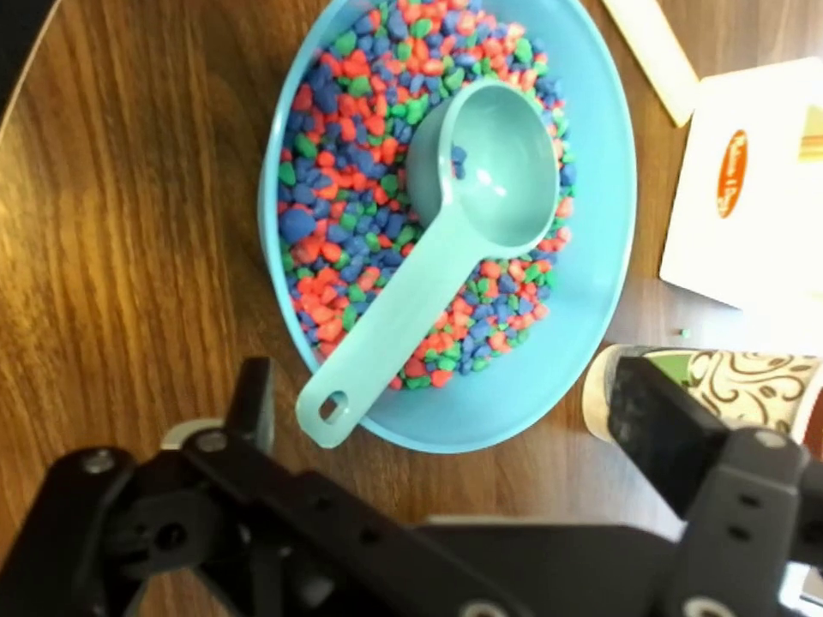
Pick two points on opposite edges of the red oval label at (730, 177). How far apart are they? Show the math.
Physical size ≈ 5.4 cm
Opposite edges: (724, 218), (739, 129)
Size in the image = √((739 − 724)² + (218 − 129)²) = 90 px
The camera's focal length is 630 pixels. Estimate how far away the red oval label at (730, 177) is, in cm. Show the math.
Depth = focal length × physical size / size in the image = 630 × 5.4 / 90 = 37.8 cm
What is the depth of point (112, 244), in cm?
21.3
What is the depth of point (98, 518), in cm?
9.3
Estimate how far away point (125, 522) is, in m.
0.104
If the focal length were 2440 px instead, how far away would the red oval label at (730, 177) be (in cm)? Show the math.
Depth = focal length × physical size / size in the image = 2440 × 5.4 / 90 = 146.4 cm
